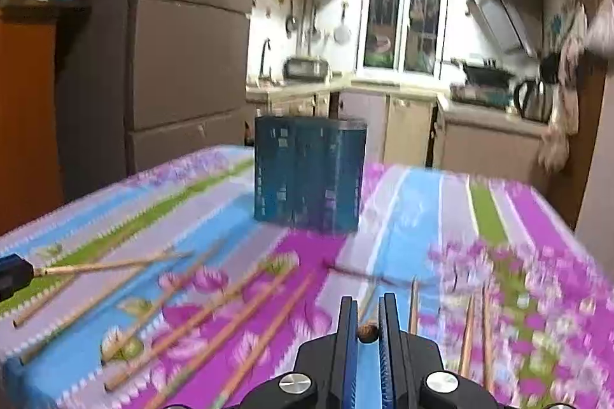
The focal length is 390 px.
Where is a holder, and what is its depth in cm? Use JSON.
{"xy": [310, 177], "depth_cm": 47.8}
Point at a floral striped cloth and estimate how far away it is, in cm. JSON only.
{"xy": [589, 342], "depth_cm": 30.1}
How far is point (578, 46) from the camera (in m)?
1.252
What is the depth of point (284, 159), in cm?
47.9
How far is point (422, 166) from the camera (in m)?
3.150
